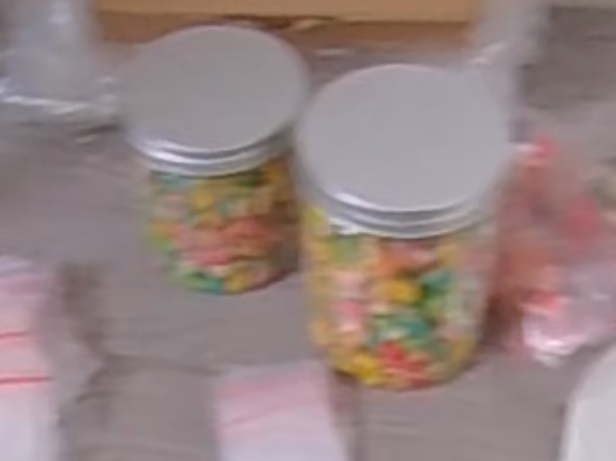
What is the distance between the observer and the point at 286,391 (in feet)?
1.884

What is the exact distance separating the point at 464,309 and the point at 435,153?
0.086m

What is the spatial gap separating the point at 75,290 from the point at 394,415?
0.572 ft

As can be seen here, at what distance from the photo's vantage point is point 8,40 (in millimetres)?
707

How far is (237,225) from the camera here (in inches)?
23.71

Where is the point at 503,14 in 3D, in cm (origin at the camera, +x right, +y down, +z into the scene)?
(10.3, -11.4, 65.9)

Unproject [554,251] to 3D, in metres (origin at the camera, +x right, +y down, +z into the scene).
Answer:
(0.118, 0.010, 0.594)

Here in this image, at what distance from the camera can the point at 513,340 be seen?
1.953 ft

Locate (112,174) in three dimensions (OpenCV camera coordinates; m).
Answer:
(-0.111, -0.031, 0.687)

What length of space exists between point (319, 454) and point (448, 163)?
0.146 metres

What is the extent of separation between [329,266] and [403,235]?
47mm

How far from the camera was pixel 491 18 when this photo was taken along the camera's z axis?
2.156 feet

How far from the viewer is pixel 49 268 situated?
62.3cm

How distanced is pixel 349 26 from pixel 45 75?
17.6 cm

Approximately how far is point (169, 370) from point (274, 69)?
0.156m

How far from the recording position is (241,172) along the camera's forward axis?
58.5 centimetres

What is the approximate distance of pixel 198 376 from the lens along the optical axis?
1.953ft

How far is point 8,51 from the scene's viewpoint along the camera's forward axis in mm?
697
